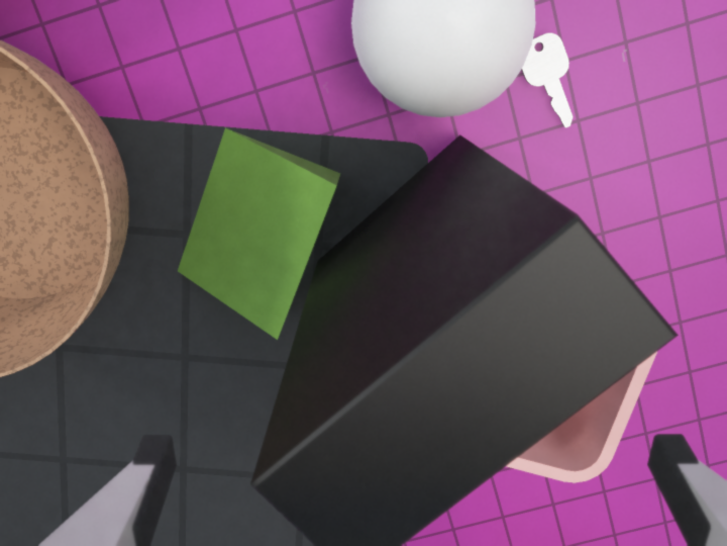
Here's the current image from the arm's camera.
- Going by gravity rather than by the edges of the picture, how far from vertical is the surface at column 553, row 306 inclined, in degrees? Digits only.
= 90
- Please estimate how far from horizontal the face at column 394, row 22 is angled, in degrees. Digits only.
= 37
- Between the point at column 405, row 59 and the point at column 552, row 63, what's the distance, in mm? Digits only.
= 86
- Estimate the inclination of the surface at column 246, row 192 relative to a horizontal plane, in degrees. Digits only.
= 34
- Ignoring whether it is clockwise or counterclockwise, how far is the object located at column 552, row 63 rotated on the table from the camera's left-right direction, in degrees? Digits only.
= 66
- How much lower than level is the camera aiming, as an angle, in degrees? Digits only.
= 75
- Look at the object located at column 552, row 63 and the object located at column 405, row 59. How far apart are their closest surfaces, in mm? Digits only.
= 14
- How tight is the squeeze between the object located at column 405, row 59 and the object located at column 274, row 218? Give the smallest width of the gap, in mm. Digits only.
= 38
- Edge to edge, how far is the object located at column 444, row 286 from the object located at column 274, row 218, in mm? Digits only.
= 4
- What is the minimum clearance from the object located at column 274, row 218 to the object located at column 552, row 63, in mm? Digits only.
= 87
